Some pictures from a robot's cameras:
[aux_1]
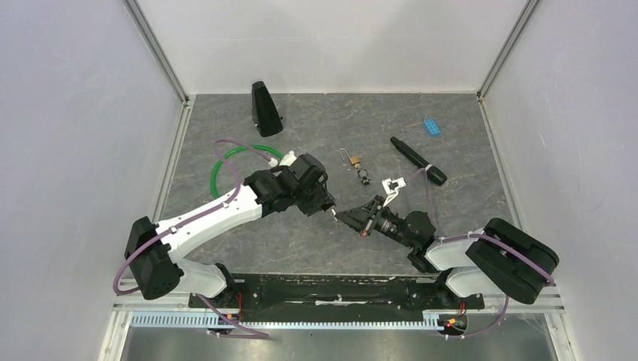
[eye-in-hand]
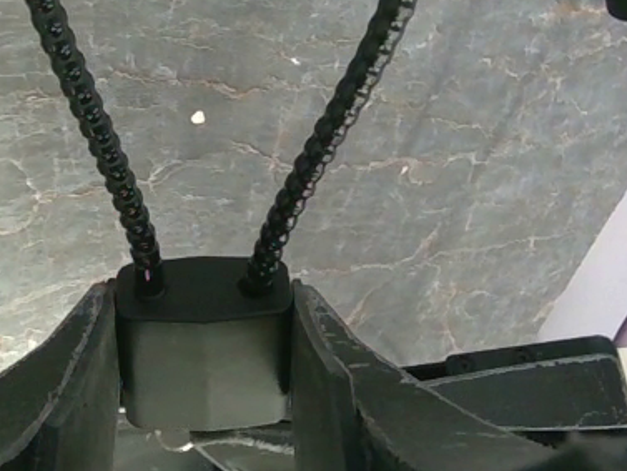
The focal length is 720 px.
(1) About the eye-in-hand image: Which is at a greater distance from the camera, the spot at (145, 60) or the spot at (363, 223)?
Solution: spot at (363, 223)
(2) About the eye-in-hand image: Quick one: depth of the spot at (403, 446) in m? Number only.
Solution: 0.072
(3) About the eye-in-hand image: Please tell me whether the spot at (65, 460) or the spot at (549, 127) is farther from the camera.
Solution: spot at (549, 127)
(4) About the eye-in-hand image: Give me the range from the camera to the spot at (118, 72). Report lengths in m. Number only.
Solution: 0.279
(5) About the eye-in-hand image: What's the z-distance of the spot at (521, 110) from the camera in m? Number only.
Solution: 0.483
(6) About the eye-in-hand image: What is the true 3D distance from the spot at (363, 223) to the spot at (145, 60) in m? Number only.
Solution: 0.191
